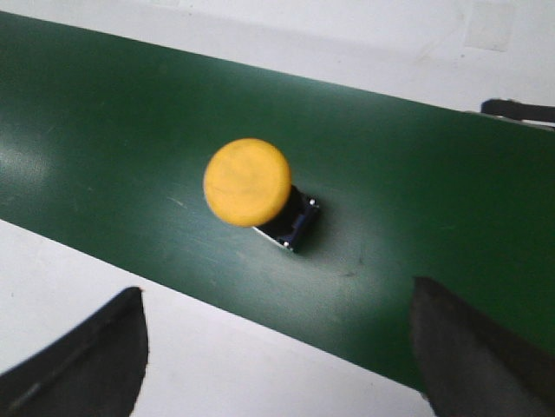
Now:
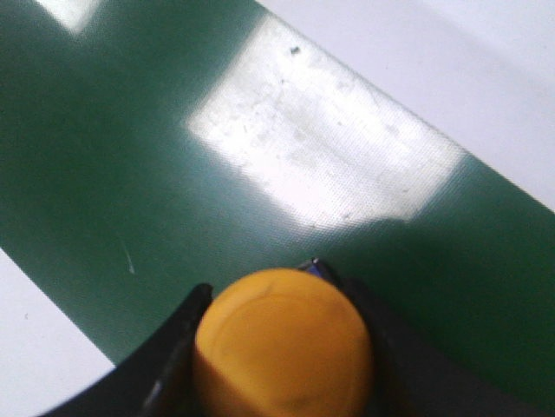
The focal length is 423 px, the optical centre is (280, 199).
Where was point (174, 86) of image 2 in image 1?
[57, 88]
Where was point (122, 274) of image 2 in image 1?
[53, 195]
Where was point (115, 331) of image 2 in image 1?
[56, 227]
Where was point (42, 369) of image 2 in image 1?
[34, 325]
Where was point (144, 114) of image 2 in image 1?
[44, 109]
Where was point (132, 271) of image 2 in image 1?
[58, 191]
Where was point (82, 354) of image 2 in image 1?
[59, 303]
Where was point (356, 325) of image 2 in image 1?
on the gripper
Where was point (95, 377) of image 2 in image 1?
[72, 314]
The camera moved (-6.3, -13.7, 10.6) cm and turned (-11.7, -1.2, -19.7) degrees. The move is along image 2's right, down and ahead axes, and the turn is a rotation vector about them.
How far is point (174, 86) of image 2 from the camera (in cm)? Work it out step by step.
Same point in image 1: (57, 88)
Lens distortion: small
Without the rotation = (57, 88) rotated by (11.7, 1.2, 19.7) degrees = (117, -84)
Parallax in y = -84 - 86 = -170 px
Pixels from centre = -84 - 199 = -283 px
Depth = (focal length * move down - pixels from centre * move ahead) / parallax = (423 * (-13.7) - (-283) * 10.6) / (-170) = (-5795.1 - (-2999.8)) / (-170) = -2795.3 / (-170) = 16.4 cm
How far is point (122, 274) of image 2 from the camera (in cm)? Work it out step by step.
Same point in image 1: (53, 195)
Lens distortion: small
Without the rotation = (53, 195) rotated by (11.7, 1.2, 19.7) degrees = (85, 31)
Parallax in y = 31 - 274 = -243 px
Pixels from centre = 31 - 199 = -168 px
Depth = (focal length * move down - pixels from centre * move ahead) / parallax = (423 * (-13.7) - (-168) * 10.6) / (-243) = (-5795.1 - (-1780.8)) / (-243) = -4014.3 / (-243) = 16.5 cm
